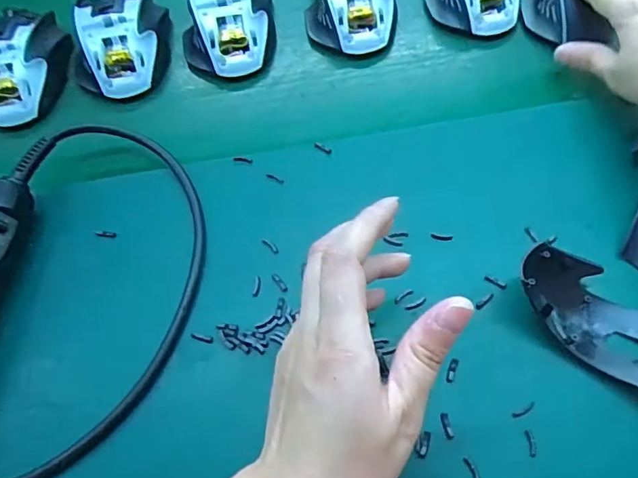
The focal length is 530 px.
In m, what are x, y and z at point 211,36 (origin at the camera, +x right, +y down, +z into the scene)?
(-0.084, -0.158, 0.414)

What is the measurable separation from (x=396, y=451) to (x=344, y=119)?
0.834 feet

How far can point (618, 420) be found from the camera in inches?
11.09

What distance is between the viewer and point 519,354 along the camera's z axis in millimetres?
303

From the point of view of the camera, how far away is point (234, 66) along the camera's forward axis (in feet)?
1.368

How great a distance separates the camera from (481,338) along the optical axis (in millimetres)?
309

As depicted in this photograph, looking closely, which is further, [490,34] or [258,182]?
[490,34]

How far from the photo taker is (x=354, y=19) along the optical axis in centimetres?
42.2

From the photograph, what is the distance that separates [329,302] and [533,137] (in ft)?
0.791

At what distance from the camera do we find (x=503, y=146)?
37.2 centimetres

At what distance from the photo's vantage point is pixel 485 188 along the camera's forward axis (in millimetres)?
357

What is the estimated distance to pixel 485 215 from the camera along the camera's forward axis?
0.348 meters

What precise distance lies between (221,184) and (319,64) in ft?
0.453

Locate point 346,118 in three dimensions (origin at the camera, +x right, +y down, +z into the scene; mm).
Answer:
(21, -90, 393)

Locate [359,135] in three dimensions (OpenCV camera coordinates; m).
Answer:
(0.029, -0.075, 0.382)

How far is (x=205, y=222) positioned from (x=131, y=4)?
0.670 ft

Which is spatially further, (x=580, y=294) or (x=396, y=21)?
(x=396, y=21)

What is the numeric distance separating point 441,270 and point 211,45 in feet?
0.818

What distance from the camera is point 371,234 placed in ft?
0.735

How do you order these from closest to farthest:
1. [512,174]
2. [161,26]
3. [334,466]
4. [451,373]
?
1. [334,466]
2. [451,373]
3. [512,174]
4. [161,26]

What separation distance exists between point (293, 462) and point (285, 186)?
0.660 ft

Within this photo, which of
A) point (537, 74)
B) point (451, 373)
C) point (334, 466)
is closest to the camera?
point (334, 466)

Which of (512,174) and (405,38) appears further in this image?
(405,38)
